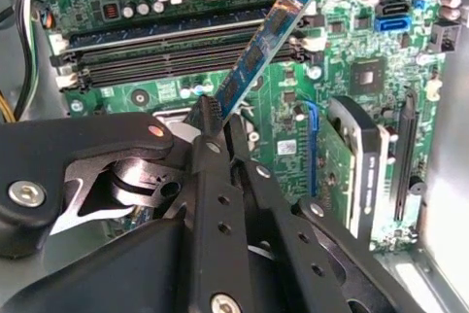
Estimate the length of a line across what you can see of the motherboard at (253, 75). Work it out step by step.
Physical span ≈ 26.1 cm
Opposite edges: (43, 28), (434, 117)
Apparent span = √((434 - 43)² + (117 - 28)²) = 401 px
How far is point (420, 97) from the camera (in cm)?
25.2
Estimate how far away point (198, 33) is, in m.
0.223
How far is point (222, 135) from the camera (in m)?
0.151
